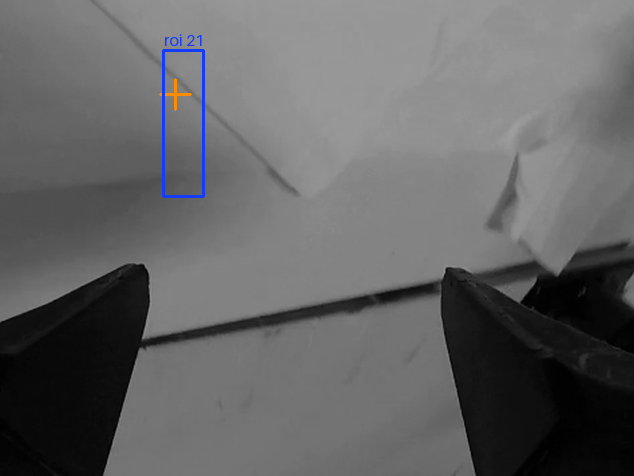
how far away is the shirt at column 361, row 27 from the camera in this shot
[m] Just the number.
0.227
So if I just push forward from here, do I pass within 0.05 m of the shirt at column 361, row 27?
Yep
